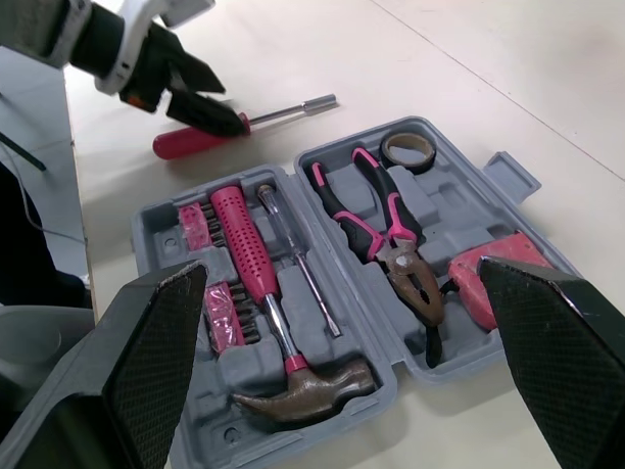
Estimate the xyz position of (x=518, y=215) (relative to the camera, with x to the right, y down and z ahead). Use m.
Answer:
(0.138, -0.013, 0.268)

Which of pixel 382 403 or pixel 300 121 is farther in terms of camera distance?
pixel 300 121

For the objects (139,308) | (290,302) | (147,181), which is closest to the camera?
(139,308)

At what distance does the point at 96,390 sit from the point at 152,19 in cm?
30.2

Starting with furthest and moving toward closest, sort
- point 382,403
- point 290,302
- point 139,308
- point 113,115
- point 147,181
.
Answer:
point 113,115 → point 147,181 → point 290,302 → point 382,403 → point 139,308

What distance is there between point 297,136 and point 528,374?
12.34 inches

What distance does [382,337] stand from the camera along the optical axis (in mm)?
228

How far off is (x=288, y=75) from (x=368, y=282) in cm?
27.4

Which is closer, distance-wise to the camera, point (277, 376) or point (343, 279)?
point (277, 376)

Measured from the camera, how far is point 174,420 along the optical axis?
0.08 meters

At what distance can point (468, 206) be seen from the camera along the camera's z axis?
0.29 meters

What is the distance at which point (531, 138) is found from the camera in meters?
0.34

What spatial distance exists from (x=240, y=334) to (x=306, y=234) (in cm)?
8.0

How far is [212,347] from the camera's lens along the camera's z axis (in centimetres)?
23.6

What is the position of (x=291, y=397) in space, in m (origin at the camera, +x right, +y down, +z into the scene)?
(-0.011, 0.088, 0.211)

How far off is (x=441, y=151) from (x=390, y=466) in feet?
0.75

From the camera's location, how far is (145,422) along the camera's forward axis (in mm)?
65

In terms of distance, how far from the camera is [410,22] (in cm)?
48.1

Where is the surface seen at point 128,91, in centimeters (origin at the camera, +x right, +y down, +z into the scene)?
(-14.3, -11.1, 30.8)

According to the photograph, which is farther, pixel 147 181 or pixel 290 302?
pixel 147 181

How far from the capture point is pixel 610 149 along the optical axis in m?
0.32

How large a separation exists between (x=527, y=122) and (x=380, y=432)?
292 mm

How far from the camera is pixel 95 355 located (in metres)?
0.06
